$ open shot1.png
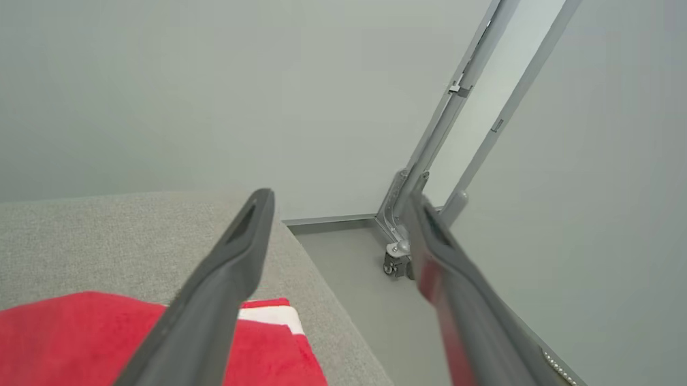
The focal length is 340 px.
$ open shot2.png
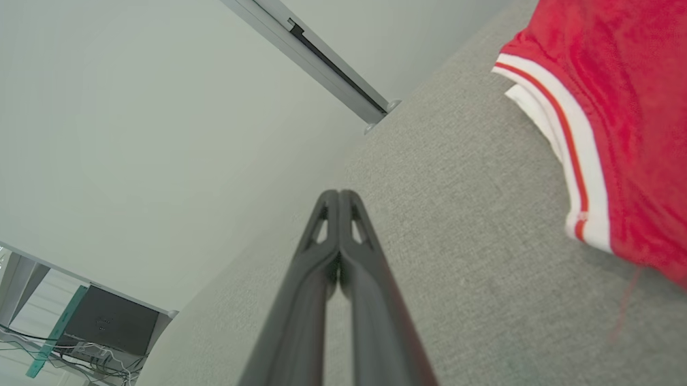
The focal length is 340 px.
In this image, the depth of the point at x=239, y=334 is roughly 36.9 centimeters.
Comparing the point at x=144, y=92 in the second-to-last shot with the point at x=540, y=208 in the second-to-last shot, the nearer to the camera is the point at x=144, y=92 in the second-to-last shot.
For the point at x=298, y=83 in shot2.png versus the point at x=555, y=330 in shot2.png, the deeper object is the point at x=298, y=83 in shot2.png.
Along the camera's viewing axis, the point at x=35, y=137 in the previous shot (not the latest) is 48.4 centimeters out.
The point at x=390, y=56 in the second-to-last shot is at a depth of 65.7 centimeters.
